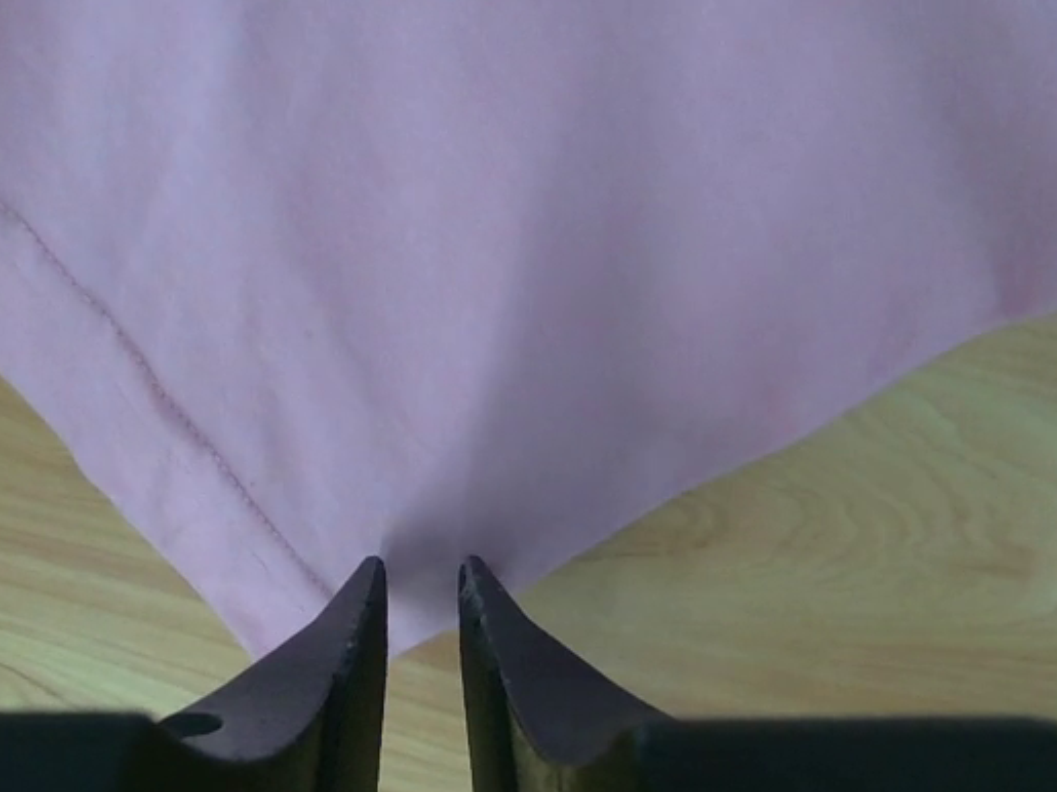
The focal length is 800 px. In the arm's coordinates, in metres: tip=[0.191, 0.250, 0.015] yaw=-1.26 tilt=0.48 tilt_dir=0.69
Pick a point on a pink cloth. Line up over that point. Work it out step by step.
Pink cloth: pixel (423, 278)
Spot straight below the gripper: (428, 577)
Error right in the image ≈ -0.001 m
Error up in the image ≈ 0.057 m
Image right, in the arm's axes = (cos(yaw), sin(yaw)) = (cos(-1.26), sin(-1.26)) = (0.306, -0.952)
Image up, in the arm's axes = (-sin(yaw), cos(yaw)) = (0.952, 0.306)
Move = error right × image right + error up × image up = -0.001 × (0.306, -0.952) + 0.057 × (0.952, 0.306) = (0.054, 0.018) m
Target = tip + move = (0.191, 0.250) + (0.054, 0.018) = (0.245, 0.268) m
Distance to move = √(0.054² + 0.018²) = 0.057 m
Lined up already (within 0.02 m)? 0.057 ≥ 0.02, so no
